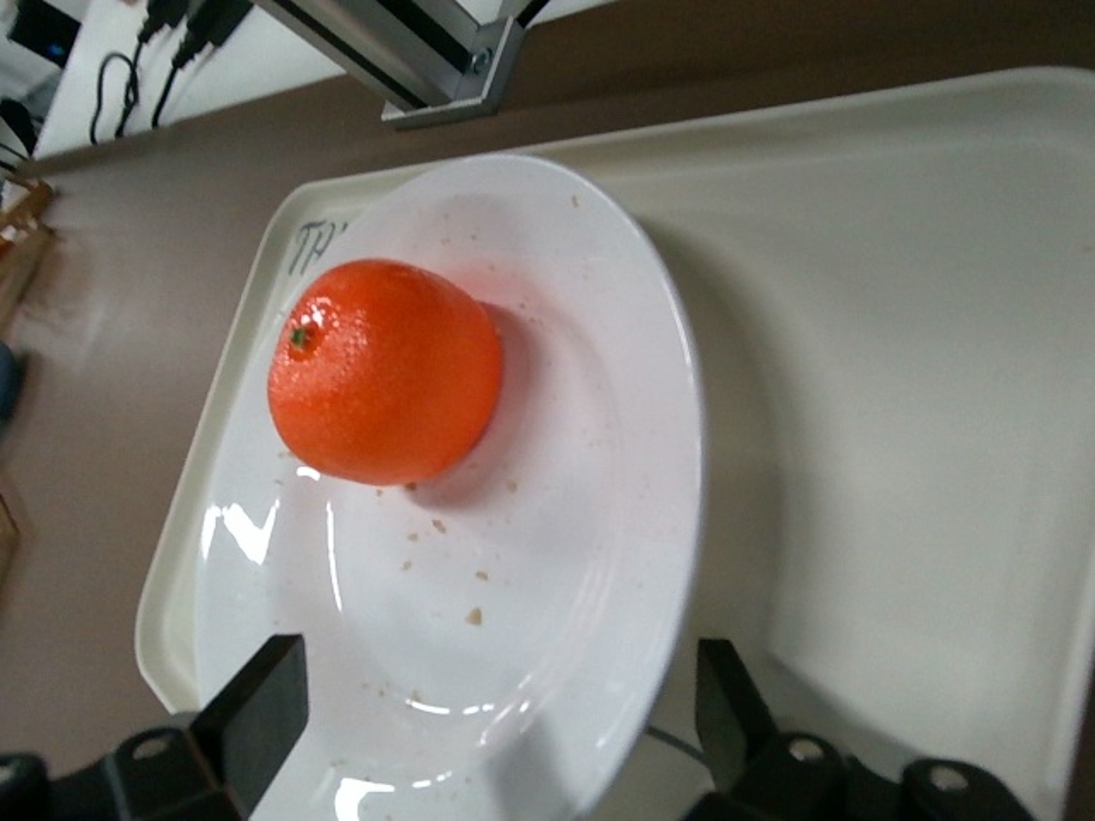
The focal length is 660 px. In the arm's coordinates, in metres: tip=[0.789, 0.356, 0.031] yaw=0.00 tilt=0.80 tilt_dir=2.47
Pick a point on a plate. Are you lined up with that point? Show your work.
Plate: pixel (488, 611)
Where the gripper would land if lowered straight down: (558, 653)
Gap right in the picture ≈ -0.033 m
Gap up in the picture ≈ 0.012 m
Picture right, in the arm's axes = (cos(yaw), sin(yaw)) = (cos(0.00), sin(0.00)) = (1.000, 0.000)
Picture up, in the arm's axes = (-sin(yaw), cos(yaw)) = (0.000, 1.000)
Move = gap right × picture right + gap up × picture up = -0.033 × (1.000, 0.000) + 0.012 × (0.000, 1.000) = (-0.033, 0.012) m
New position = tip + move = (0.789, 0.356) + (-0.033, 0.012) = (0.756, 0.368) m
Length of the move = √((-0.033)² + 0.012²) = 0.035 m
Lined up (within 0.02 m)? 0.035 ≥ 0.02, so no
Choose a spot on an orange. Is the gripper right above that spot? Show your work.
Orange: pixel (385, 368)
Where the gripper would land if lowered straight down: (558, 653)
Gap right in the picture ≈ -0.025 m
Gap up in the picture ≈ 0.075 m
Picture right, in the arm's axes = (cos(yaw), sin(yaw)) = (cos(0.00), sin(0.00)) = (1.000, 0.000)
Picture up, in the arm's axes = (-sin(yaw), cos(yaw)) = (0.000, 1.000)
Move = gap right × picture right + gap up × picture up = -0.025 × (1.000, 0.000) + 0.075 × (0.000, 1.000) = (-0.025, 0.075) m
New position = tip + move = (0.789, 0.356) + (-0.025, 0.075) = (0.764, 0.431) m
Length of the move = √((-0.025)² + 0.075²) = 0.079 m
Lined up (within 0.02 m)? 0.079 ≥ 0.02, so no
